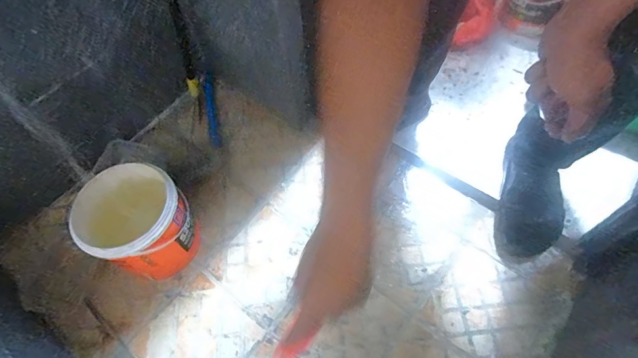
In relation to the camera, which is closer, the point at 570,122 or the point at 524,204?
the point at 570,122

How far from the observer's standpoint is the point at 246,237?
84.7cm

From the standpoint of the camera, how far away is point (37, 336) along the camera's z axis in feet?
2.383

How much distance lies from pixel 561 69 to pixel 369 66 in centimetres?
23.5

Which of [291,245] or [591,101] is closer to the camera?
[591,101]

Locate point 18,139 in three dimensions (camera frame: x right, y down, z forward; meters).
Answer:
(-0.626, -0.083, 0.786)

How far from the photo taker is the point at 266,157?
0.962m

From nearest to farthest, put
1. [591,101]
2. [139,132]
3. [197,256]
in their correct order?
[591,101] < [197,256] < [139,132]

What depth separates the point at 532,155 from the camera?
731 millimetres

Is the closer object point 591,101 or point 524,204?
point 591,101

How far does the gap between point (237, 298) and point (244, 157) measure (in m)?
0.359

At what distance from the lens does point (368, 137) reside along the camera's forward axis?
13.91 inches

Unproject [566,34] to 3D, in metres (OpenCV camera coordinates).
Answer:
(0.268, -0.157, 0.410)

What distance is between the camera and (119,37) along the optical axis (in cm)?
88.8

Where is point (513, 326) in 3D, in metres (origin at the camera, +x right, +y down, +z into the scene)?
(0.370, 0.281, 0.718)

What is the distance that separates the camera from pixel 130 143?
1.004 m

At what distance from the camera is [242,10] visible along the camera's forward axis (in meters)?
0.790

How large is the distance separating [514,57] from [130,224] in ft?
3.611

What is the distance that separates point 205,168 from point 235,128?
0.453 ft

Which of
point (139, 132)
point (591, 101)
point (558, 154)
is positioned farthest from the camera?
point (139, 132)

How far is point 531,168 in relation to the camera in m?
0.737

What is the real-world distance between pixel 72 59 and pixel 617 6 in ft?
3.104

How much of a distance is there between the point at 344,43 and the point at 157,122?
837 millimetres
